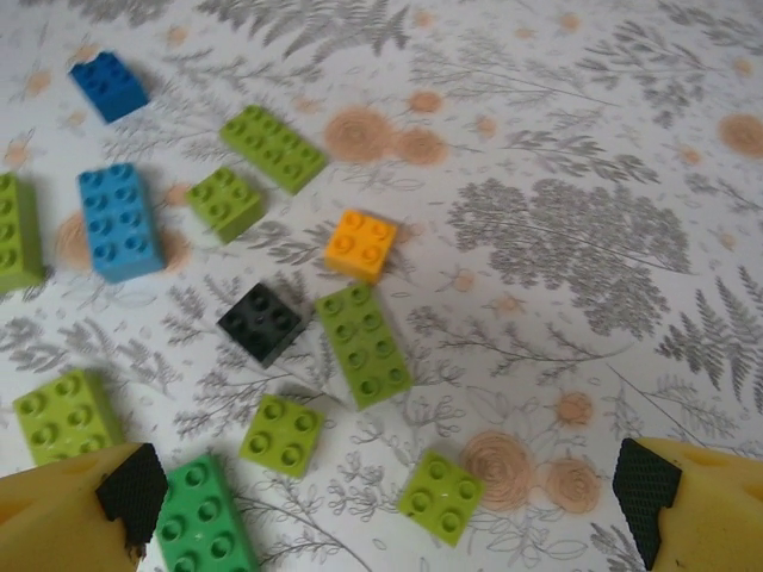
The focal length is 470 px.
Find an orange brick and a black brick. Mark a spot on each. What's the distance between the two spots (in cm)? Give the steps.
Orange brick: at (360, 244), depth ≈ 26.0 cm
Black brick: at (260, 323), depth ≈ 24.0 cm
Gap across the image ≈ 6.6 cm
Depth gap = 26.0 - 24.0 = 2.0 cm
Total distance = √(gap across the image² + depth gap²) = √(6.6² + 2.0²) = 6.9 cm
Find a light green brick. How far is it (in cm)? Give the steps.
Position in the image: (440, 496)
Edge pixels: (423, 529), (458, 466)
Apparent size = √((458 - 423)² + (529 - 466)²) = 72 px
Physical size ≈ 3.2 cm
Distance from the camera = focal length × physical size / apparent size = 470 × 3.2 / 72 = 20.9 cm
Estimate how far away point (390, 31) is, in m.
0.346
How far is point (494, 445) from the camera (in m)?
0.244
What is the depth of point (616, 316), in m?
0.276
